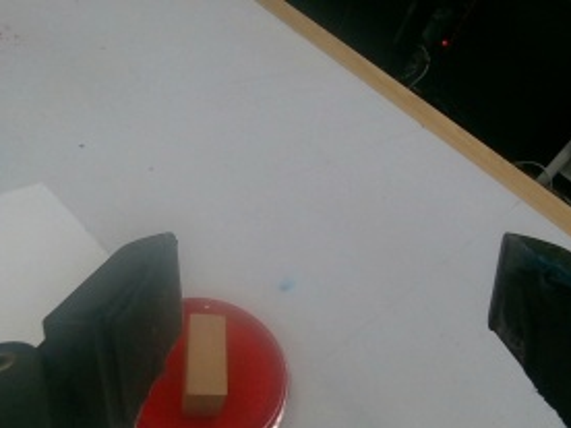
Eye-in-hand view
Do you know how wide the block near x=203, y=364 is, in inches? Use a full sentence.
Edge to edge, the block near x=203, y=364 spans 0.6 in.

